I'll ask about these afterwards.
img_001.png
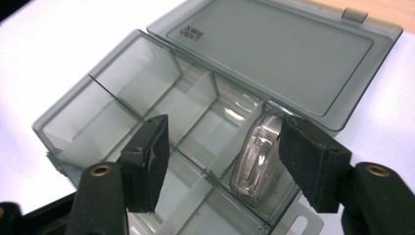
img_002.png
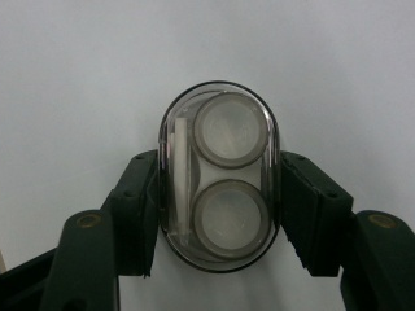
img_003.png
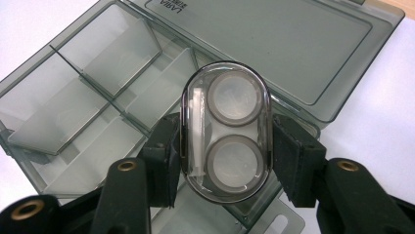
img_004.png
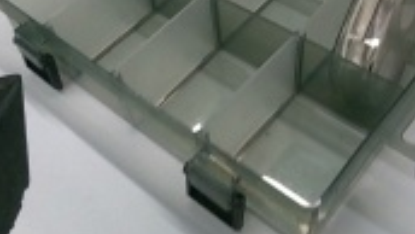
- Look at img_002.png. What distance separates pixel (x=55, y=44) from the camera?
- 11.3 centimetres
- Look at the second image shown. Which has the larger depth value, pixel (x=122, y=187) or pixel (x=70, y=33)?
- pixel (x=70, y=33)
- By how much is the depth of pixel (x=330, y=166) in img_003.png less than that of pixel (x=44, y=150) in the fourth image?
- 18.5 centimetres
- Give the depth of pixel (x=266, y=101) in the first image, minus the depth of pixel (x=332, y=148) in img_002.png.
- 3.0 centimetres
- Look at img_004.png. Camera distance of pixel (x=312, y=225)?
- 18.9 centimetres
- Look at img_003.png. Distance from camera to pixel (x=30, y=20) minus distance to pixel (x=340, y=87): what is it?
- 8.8 centimetres
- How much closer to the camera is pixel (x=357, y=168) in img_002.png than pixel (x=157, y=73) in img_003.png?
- 7.6 centimetres
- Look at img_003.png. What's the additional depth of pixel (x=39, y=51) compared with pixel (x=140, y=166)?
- 10.4 centimetres
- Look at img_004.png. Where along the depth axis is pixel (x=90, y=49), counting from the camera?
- 27.2 centimetres
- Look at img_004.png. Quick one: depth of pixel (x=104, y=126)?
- 25.4 centimetres
